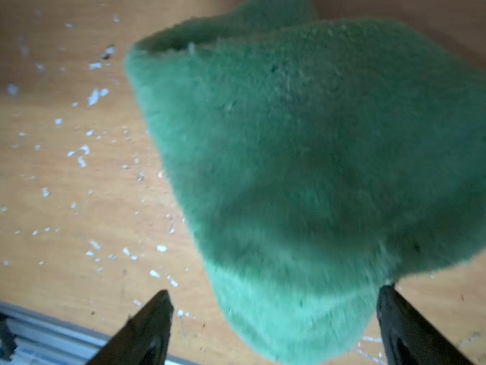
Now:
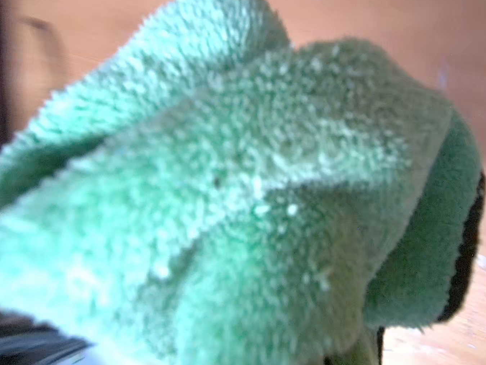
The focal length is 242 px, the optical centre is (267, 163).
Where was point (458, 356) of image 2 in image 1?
[419, 287]
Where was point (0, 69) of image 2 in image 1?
out of view
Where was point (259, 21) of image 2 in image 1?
moved
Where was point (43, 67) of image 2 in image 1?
out of view
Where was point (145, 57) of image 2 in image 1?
moved
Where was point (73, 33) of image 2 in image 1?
out of view
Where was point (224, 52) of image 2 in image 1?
moved
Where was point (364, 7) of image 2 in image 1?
out of view
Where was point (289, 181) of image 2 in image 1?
moved
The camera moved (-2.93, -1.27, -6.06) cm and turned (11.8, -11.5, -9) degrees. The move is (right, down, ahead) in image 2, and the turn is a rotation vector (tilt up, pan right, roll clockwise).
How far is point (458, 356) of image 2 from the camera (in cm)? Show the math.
In image 1: (419, 287)
Lens distortion: small, but non-square pixels can throw off triangulation
Depth: about 17.2 cm
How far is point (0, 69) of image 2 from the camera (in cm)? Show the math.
In image 1: out of view, so can't triangulate
Depth: about 52.7 cm
